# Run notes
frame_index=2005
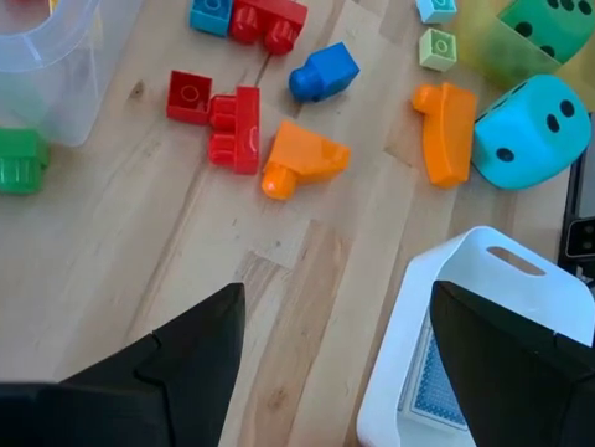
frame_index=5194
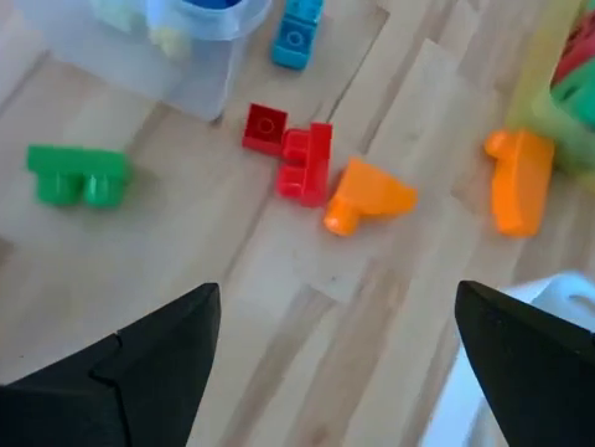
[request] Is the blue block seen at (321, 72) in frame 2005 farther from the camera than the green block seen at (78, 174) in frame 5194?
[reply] Yes.
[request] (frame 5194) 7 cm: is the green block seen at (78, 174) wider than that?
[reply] No.
